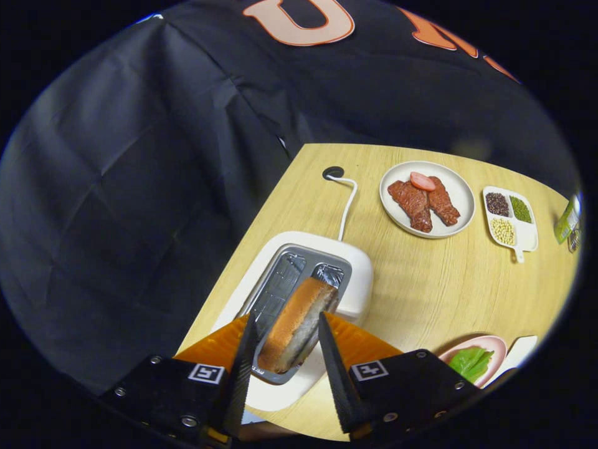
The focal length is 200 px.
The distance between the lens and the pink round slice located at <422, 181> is 359 millimeters.
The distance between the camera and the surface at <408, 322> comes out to 252 millimeters.
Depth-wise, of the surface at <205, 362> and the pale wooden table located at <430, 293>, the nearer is the surface at <205, 362>.
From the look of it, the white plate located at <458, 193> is 334 millimeters from the camera.
